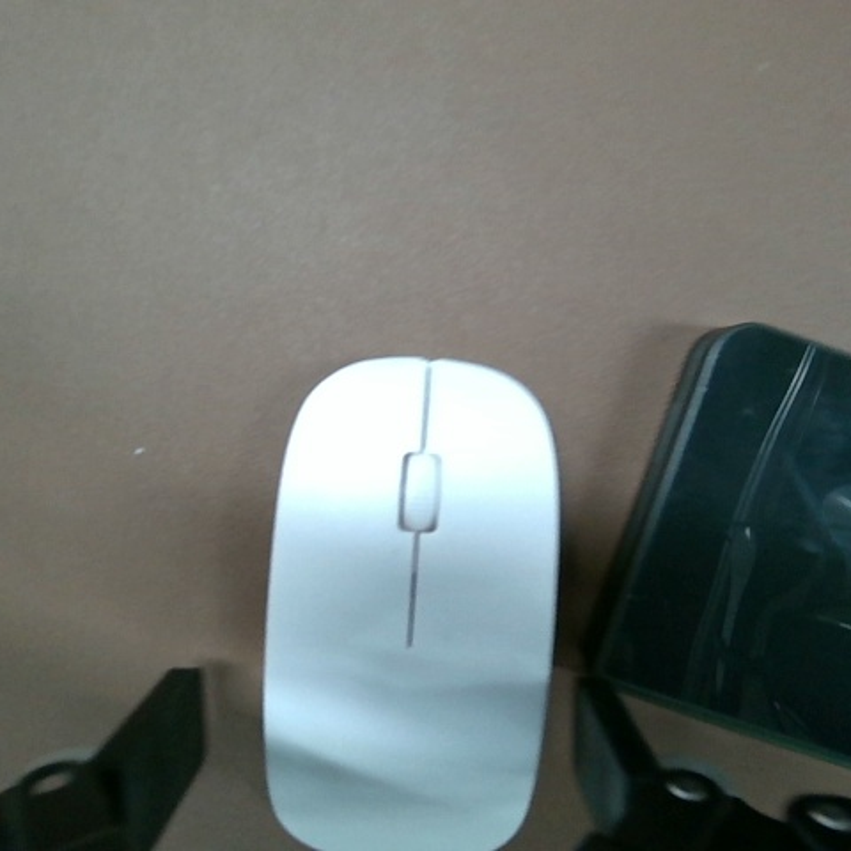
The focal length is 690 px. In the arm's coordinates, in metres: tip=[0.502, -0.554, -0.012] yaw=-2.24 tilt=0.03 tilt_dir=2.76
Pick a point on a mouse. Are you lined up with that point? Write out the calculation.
Mouse: pixel (412, 587)
Where the gripper would land: (387, 693)
Offset right in the image ≈ 0.008 m
Offset up in the image ≈ 0.035 m
Image right, in the arm's axes = (cos(yaw), sin(yaw)) = (cos(-2.24), sin(-2.24)) = (-0.620, -0.784)
Image up, in the arm's axes = (-sin(yaw), cos(yaw)) = (0.784, -0.620)
Move = offset right × image right + offset up × image up = 0.008 × (-0.620, -0.784) + 0.035 × (0.784, -0.620) = (0.022, -0.028) m
Goal = tip + move = (0.502, -0.554) + (0.022, -0.028) = (0.524, -0.582) m
Distance to move = √(0.022² + (-0.028)²) = 0.036 m
Lined up (within 0.02 m)? 0.036 ≥ 0.02, so no
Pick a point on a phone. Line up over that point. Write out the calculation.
Phone: pixel (798, 569)
Where the gripper would land: (387, 693)
Offset right in the image ≈ 0.089 m
Offset up in the image ≈ 0.034 m
Image right, in the arm's axes = (cos(yaw), sin(yaw)) = (cos(-2.24), sin(-2.24)) = (-0.620, -0.784)
Image up, in the arm's axes = (-sin(yaw), cos(yaw)) = (0.784, -0.620)
Move = offset right × image right + offset up × image up = 0.089 × (-0.620, -0.784) + 0.034 × (0.784, -0.620) = (-0.029, -0.091) m
Goal = tip + move = (0.502, -0.554) + (-0.029, -0.091) = (0.473, -0.645) m
Distance to move = √((-0.029)² + (-0.091)²) = 0.096 m
Already lined up (within 0.02 m)? 0.096 ≥ 0.02, so no
